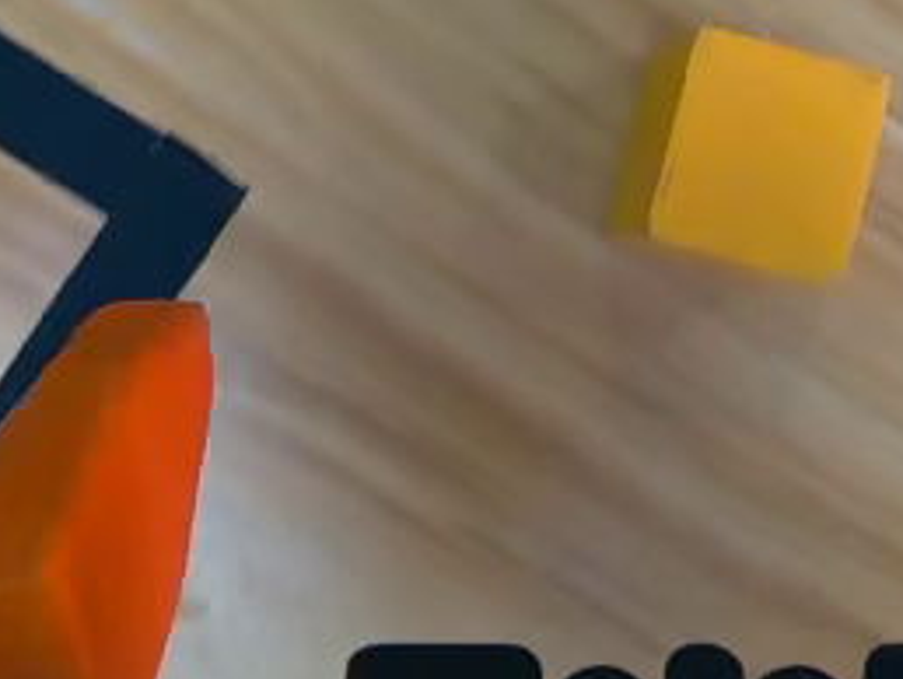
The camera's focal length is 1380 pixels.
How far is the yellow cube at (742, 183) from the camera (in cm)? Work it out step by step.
Real span ≈ 4.1 cm
Endpoints: (721, 264), (781, 44)
Span in the image = √((781 − 721)² + (264 − 44)²) = 228 px
Depth = focal length × real span / span in the image = 1380 × 4.1 / 228 = 24.8 cm
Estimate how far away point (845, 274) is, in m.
0.292
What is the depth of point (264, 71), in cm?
27.6
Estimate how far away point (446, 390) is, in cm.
28.1
